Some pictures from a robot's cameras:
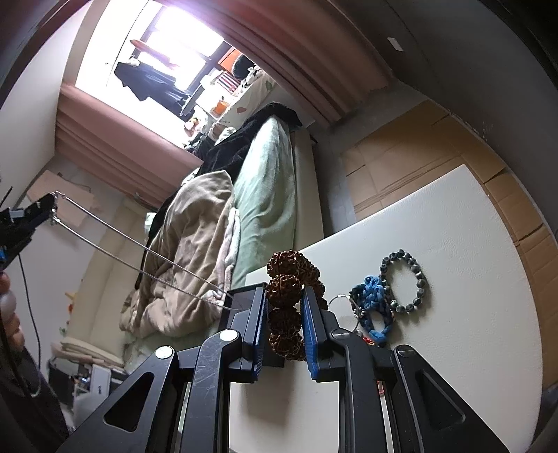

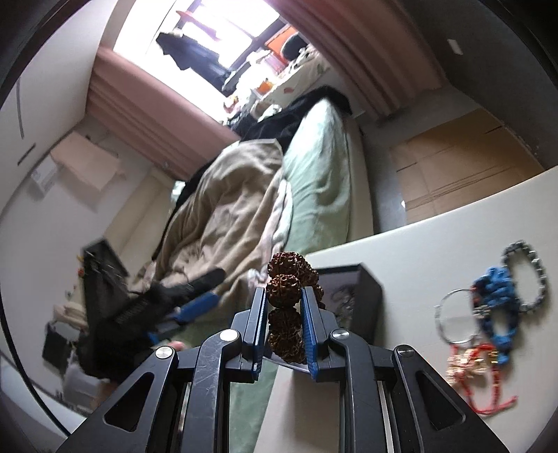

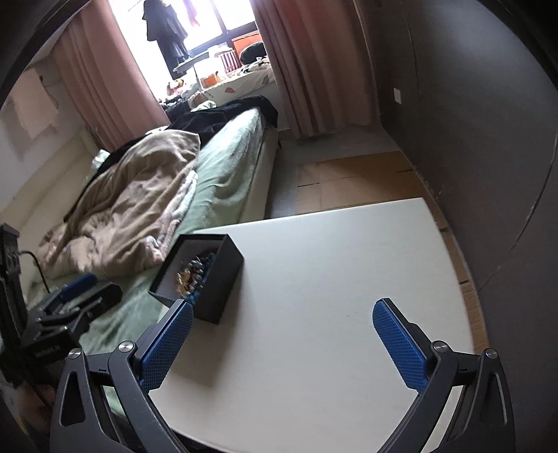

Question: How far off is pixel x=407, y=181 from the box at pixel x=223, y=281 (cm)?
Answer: Straight-line distance, the box at pixel x=223, y=281 to pixel x=407, y=181: 104.3 cm.

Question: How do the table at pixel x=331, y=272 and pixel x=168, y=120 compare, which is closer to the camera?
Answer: Comparing the table at pixel x=331, y=272 with pixel x=168, y=120, the nearer to the camera is the table at pixel x=331, y=272.

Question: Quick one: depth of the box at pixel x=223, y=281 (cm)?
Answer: Judging by eye, the box at pixel x=223, y=281 is 28.3 cm from the camera.

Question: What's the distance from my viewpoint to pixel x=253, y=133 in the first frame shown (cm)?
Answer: The camera sees pixel x=253, y=133 in the first frame shown at a depth of 106.6 cm.

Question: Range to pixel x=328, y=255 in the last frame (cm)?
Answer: Pixel x=328, y=255 in the last frame has a depth from the camera of 29.2 cm.

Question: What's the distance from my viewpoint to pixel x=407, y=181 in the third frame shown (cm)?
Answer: Seen from the camera, pixel x=407, y=181 in the third frame shown lies at a depth of 94.0 cm.

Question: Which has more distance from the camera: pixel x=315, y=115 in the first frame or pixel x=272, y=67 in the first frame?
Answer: Of pixel x=272, y=67 in the first frame and pixel x=315, y=115 in the first frame, the more distant from the viewpoint is pixel x=315, y=115 in the first frame.

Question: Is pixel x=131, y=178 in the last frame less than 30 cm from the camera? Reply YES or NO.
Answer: NO

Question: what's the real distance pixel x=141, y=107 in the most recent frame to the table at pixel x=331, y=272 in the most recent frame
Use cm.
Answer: A straight line from pixel x=141, y=107 in the most recent frame to the table at pixel x=331, y=272 in the most recent frame would be 199.6 cm long.

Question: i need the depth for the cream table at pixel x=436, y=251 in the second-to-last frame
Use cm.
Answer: Relative to the camera, the cream table at pixel x=436, y=251 in the second-to-last frame sits at a depth of 19.5 cm.

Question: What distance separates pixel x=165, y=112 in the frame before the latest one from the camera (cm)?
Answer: Relative to the camera, pixel x=165, y=112 in the frame before the latest one sits at a depth of 147.3 cm.

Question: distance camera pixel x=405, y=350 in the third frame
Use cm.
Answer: From where the picture was taken, pixel x=405, y=350 in the third frame is about 7.0 cm away.

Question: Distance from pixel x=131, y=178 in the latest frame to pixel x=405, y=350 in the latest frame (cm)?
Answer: Taking depth into account, pixel x=405, y=350 in the latest frame and pixel x=131, y=178 in the latest frame are 80.2 cm apart.

